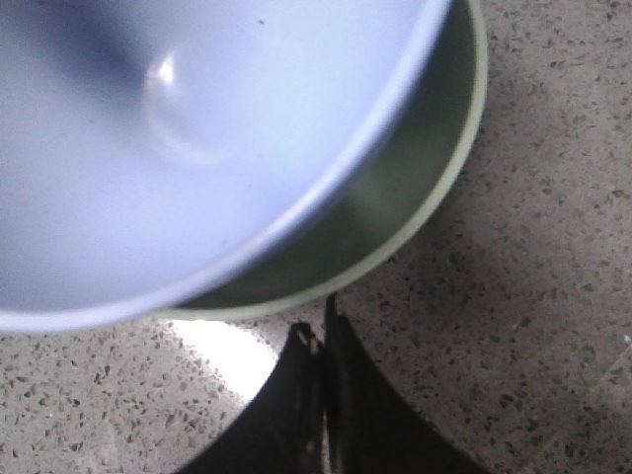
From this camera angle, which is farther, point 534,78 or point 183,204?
point 534,78

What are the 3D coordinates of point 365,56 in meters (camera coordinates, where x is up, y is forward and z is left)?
(0.042, 0.119, -0.011)

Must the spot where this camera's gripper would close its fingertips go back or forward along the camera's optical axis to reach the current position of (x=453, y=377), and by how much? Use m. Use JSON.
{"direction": "forward", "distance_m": 0.033}

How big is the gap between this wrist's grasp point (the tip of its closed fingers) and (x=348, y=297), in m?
0.045

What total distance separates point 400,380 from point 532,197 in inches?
2.93

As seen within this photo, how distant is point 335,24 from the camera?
130mm

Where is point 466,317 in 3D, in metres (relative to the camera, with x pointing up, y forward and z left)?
(-0.029, 0.154, -0.047)

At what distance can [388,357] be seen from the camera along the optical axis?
0.154 meters

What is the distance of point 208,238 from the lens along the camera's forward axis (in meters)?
0.122

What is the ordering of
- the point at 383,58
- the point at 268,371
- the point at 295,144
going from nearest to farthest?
1. the point at 383,58
2. the point at 295,144
3. the point at 268,371

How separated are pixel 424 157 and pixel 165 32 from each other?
92mm

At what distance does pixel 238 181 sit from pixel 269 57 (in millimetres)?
40

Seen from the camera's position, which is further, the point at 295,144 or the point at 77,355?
the point at 77,355

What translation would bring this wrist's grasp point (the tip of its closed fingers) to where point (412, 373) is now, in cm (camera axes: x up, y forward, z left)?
(-1.4, 3.5, -2.8)

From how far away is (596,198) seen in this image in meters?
0.159

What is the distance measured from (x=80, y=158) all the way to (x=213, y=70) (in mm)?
49

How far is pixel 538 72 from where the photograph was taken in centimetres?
17.2

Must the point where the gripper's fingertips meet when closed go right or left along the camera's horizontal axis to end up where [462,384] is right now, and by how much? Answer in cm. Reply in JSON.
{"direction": "right", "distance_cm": 4.3}

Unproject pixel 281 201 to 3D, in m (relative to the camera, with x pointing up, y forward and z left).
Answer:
(0.006, 0.125, 0.010)

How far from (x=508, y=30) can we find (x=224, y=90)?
0.105 meters

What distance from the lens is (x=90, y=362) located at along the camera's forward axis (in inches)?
6.44

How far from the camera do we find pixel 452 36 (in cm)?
12.5

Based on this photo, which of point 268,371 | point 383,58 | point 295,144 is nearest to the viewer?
point 383,58

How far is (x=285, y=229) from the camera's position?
83 millimetres

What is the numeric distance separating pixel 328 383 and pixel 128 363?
0.094 meters

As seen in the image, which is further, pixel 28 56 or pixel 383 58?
pixel 28 56

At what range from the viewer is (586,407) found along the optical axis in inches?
5.71
